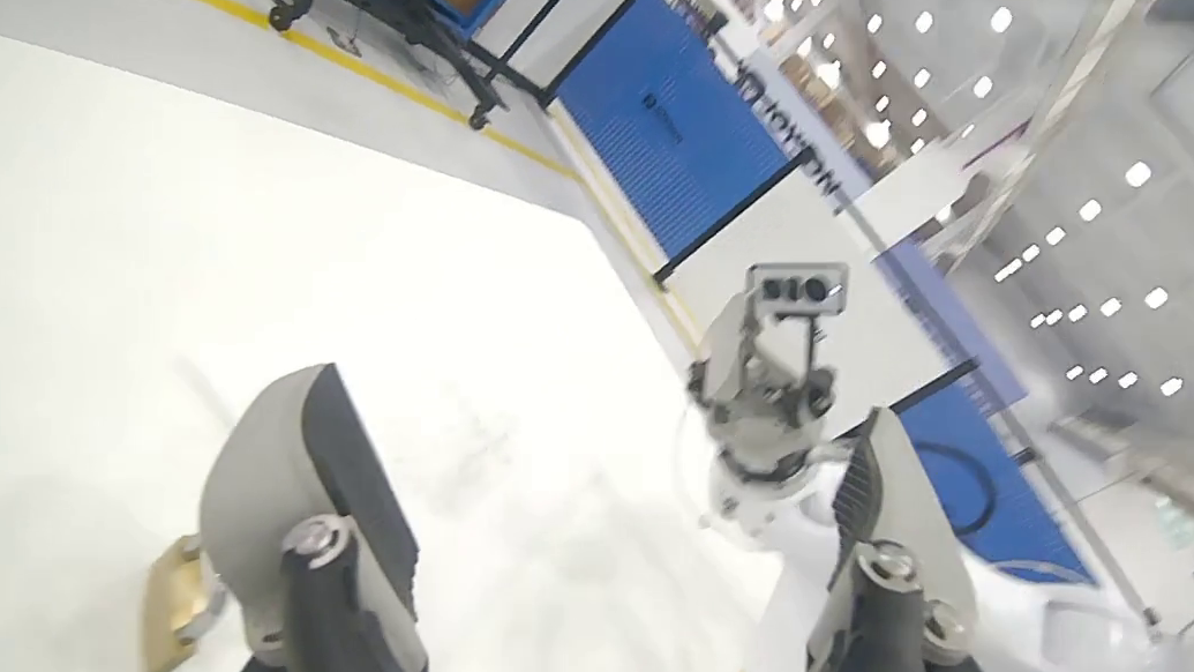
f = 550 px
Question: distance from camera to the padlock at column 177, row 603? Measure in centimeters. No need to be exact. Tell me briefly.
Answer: Measured from the camera, the padlock at column 177, row 603 is 19 cm away.

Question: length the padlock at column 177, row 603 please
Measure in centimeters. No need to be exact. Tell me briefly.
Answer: The maximum extent of the padlock at column 177, row 603 is roughly 5 cm.

